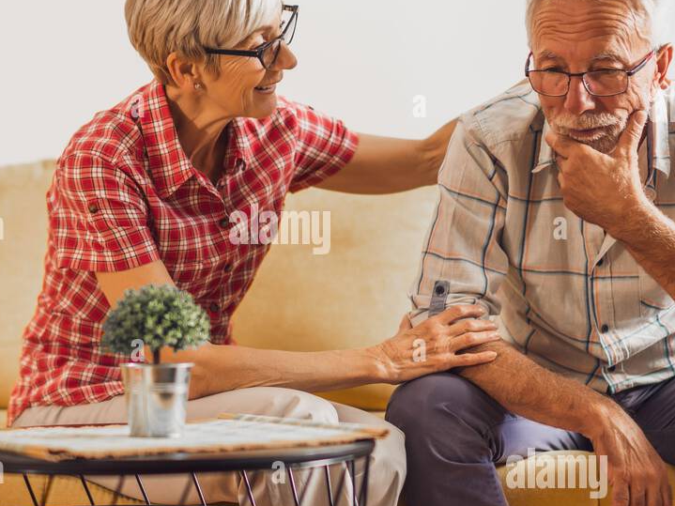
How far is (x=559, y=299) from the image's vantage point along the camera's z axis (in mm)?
1833

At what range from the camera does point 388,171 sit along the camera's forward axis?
7.01ft

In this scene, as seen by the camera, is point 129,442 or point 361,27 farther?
point 361,27

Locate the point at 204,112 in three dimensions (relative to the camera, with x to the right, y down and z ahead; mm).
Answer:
(-217, -229, 1829)

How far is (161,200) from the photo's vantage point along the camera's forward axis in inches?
70.1

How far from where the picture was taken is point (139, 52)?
182 cm

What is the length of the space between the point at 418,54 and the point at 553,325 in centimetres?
103

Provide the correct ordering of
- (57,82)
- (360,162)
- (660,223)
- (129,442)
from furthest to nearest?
(57,82), (360,162), (660,223), (129,442)

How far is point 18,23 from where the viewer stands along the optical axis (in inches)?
99.1

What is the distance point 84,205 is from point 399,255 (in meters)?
0.81

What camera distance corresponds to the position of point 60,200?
69.2 inches

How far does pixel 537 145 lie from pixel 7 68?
50.6 inches

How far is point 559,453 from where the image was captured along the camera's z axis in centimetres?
174

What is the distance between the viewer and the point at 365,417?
1.74m

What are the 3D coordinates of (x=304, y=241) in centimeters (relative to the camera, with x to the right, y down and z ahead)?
(-7, -2, 230)

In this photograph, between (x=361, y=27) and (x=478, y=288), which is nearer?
(x=478, y=288)

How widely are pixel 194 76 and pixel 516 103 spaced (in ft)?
1.74

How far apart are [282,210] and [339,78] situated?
0.66 meters

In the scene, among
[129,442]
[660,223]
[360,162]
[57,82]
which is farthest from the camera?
[57,82]

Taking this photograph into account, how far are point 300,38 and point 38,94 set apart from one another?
2.02ft

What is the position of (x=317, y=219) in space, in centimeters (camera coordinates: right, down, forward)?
(-4, -7, 232)

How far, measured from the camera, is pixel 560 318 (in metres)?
1.83

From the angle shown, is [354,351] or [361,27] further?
[361,27]
